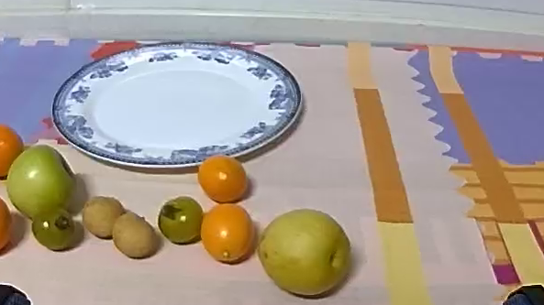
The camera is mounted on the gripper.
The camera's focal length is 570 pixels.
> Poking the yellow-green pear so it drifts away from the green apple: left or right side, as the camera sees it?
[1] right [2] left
[2]
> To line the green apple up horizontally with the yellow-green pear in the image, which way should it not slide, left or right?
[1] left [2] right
[1]
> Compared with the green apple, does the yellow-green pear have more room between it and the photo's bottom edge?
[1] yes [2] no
[2]
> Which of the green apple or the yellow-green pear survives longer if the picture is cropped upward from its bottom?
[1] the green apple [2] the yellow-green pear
[1]
